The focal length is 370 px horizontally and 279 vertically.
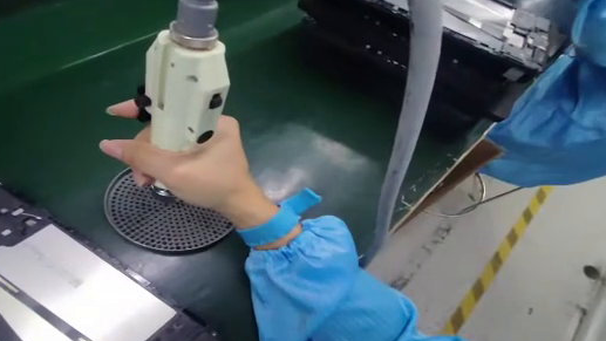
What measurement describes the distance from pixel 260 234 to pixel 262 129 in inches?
7.52

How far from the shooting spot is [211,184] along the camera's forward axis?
0.237 metres

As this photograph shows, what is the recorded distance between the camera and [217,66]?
0.174 m

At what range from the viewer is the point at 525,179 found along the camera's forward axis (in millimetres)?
1015

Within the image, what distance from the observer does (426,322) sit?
113.2 cm

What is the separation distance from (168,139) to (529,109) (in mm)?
870

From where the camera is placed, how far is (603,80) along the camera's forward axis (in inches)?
31.17

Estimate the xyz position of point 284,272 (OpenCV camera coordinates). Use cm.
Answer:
(-1.4, 9.9, 26.5)

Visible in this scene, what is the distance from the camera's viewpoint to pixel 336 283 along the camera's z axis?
261 millimetres

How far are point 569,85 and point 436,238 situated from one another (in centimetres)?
72.1

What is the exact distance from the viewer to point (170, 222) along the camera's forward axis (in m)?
0.316

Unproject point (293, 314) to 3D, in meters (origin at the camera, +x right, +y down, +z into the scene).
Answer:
(-0.007, 0.141, 0.264)

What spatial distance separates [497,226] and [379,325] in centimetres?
133.8

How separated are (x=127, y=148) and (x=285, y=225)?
127 mm

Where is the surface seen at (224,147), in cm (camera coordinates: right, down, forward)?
(-5.2, -2.0, 24.4)

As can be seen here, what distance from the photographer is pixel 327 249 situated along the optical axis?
0.874ft

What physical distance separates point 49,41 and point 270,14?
0.872 ft

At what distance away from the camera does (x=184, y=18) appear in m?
0.157
